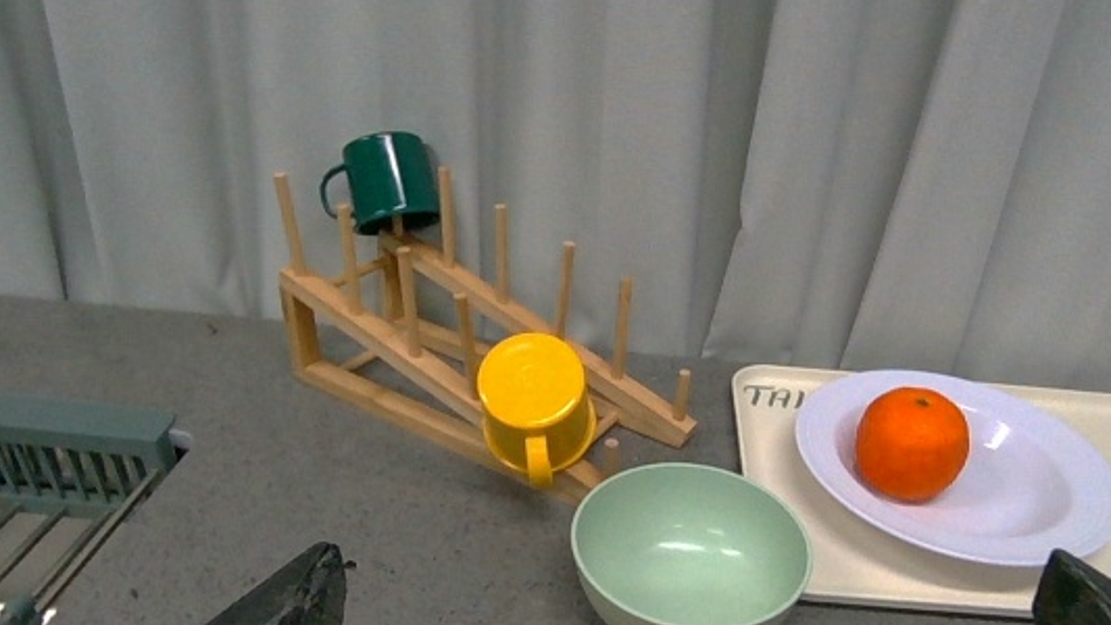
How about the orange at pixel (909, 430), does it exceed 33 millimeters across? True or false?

True.

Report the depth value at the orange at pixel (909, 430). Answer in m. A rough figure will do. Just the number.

0.56

